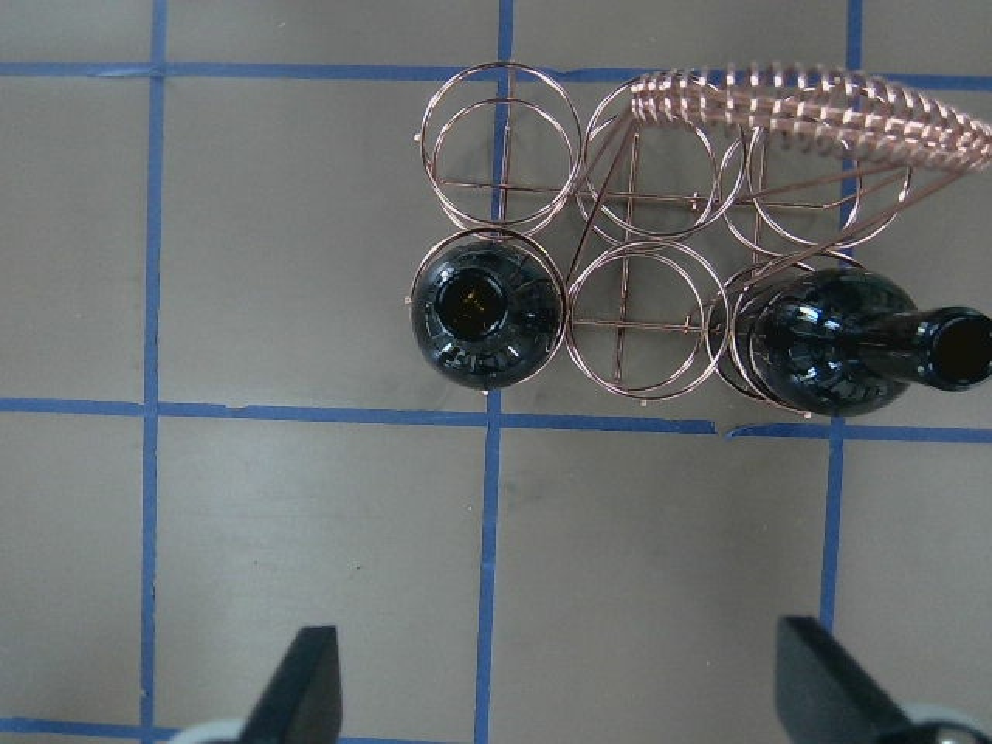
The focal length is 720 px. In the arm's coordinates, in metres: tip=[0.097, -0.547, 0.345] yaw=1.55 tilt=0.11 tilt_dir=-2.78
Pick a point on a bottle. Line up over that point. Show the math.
Bottle: pixel (834, 341)
Spot straight below the gripper: (540, 460)
Error right in the picture ≈ 0.129 m
Error up in the picture ≈ 0.072 m
Picture right, in the arm's axes = (cos(yaw), sin(yaw)) = (cos(1.55), sin(1.55)) = (0.021, 1.000)
Picture up, in the arm's axes = (-sin(yaw), cos(yaw)) = (-1.000, 0.021)
Move = error right · picture right + error up · picture up = 0.129 · (0.021, 1.000) + 0.072 · (-1.000, 0.021) = (-0.069, 0.131) m
Goal = tip + move = (0.097, -0.547) + (-0.069, 0.131) = (0.028, -0.416) m
Length of the move = √((-0.069)² + 0.131²) = 0.148 m
Lined up to begin with (within 0.02 m)? 0.148 ≥ 0.02, so no
